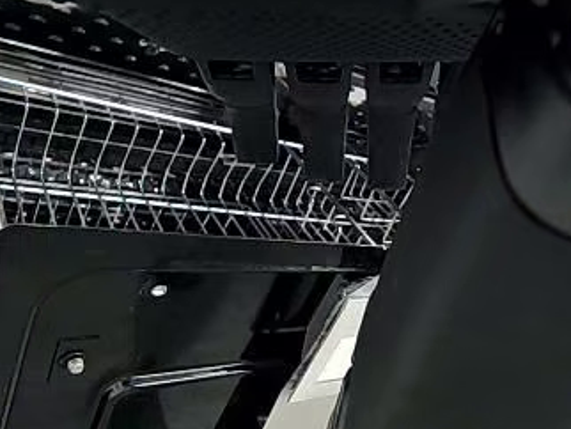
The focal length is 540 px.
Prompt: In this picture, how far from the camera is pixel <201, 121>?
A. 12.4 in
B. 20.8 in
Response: B

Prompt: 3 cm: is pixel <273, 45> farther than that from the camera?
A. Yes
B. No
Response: A

